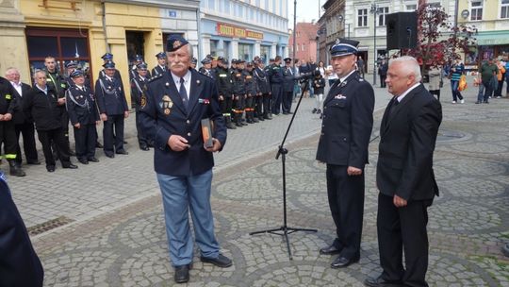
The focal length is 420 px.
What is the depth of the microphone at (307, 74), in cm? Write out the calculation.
Edges: (295, 77), (320, 72)
Physical span across the line of sight ≈ 26.2 cm
Apparent span = sqrt((320 - 295)^2 + (77 - 72)^2) = 25 px
Distance from the camera = focal length * physical span / apparent span = 420 * 26.2 / 25 = 440.2 cm
